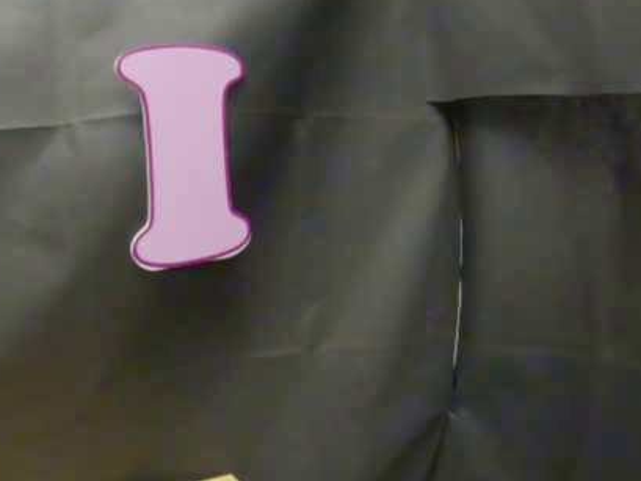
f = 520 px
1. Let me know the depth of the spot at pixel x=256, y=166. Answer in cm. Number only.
70.2
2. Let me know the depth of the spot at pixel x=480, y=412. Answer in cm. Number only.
83.2
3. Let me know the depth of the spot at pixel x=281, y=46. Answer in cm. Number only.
72.3
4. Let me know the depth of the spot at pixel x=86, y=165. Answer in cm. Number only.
56.4
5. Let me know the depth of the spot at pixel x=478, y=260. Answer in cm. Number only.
84.5
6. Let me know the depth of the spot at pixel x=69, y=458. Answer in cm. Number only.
55.8
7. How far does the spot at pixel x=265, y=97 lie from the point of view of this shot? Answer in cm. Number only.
70.8
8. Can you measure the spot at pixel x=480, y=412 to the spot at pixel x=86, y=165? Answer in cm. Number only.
78.4
